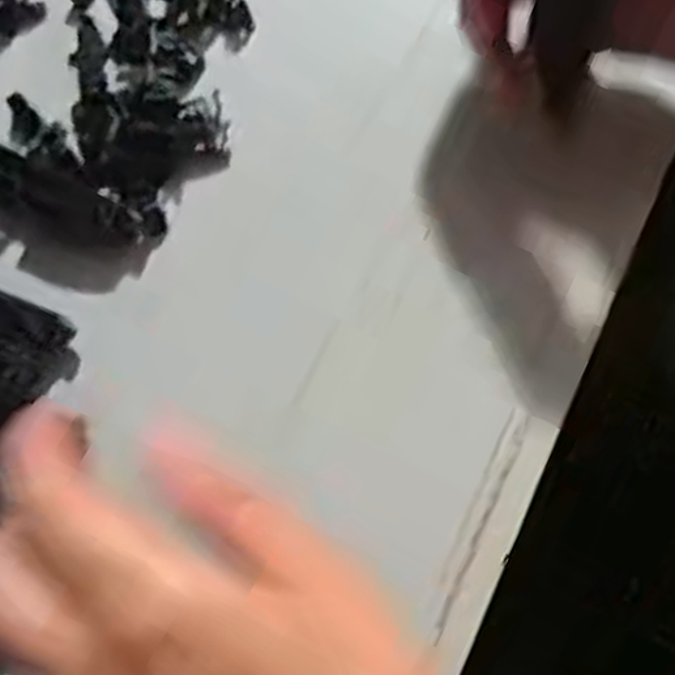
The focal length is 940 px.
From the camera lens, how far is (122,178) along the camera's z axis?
12.86 inches

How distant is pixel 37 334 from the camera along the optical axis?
32.2 centimetres

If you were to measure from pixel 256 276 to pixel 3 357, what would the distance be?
0.278 feet

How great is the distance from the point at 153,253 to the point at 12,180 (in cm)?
5.5

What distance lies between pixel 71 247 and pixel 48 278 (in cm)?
1.3

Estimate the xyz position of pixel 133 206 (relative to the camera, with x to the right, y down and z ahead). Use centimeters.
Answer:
(-6.6, -4.3, 32.5)

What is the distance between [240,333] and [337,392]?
39 mm

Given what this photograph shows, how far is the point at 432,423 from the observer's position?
1.109 feet

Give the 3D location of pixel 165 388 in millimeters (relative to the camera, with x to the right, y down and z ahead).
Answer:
(-55, 17, 318)

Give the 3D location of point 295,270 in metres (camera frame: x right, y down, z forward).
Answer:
(-0.014, -0.023, 0.339)

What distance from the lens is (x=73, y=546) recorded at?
0.701 ft

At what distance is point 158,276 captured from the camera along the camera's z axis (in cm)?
32.2

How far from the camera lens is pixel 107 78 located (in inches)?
13.05

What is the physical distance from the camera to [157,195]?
32.5 cm

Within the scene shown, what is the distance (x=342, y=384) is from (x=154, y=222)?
0.084 meters

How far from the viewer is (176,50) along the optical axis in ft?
1.082

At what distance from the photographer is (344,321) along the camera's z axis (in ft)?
1.121

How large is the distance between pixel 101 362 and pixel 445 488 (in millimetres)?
124
